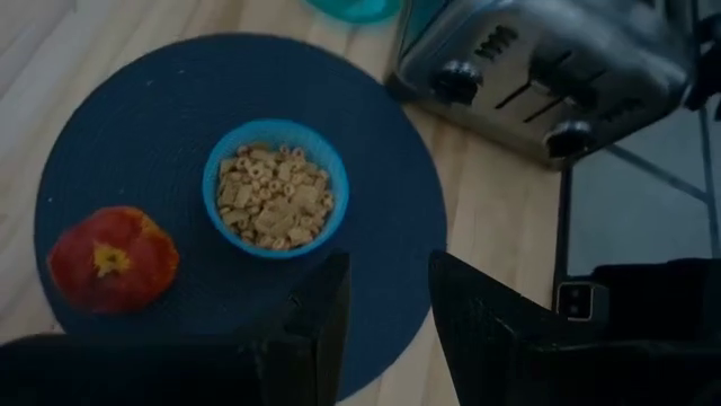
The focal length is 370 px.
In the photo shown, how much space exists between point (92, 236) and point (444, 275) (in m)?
0.24

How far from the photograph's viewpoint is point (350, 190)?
0.39 metres

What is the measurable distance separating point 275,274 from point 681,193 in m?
2.46

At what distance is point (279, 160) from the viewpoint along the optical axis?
1.093ft

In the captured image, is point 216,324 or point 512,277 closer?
point 216,324

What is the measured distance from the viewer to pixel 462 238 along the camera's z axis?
423 mm

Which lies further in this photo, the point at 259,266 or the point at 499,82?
the point at 499,82

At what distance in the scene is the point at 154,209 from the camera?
0.32m

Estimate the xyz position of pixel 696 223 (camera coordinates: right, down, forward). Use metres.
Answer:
(1.807, 0.094, 1.952)

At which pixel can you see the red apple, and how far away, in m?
[113,258], 0.232 m

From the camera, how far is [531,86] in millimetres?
369

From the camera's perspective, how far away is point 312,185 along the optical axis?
13.17 inches

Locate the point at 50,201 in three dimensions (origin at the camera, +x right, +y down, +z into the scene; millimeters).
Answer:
(-258, -4, 298)

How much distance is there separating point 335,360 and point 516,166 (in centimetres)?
46.4

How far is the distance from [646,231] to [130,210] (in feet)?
7.28

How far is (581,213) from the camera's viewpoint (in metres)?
1.69

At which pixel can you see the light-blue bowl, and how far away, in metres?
(276, 185), 0.311 metres

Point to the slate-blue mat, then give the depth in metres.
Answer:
(134,124), 0.335 metres

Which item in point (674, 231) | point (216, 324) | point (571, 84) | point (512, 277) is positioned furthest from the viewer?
point (674, 231)

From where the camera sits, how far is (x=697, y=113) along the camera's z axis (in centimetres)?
225.5
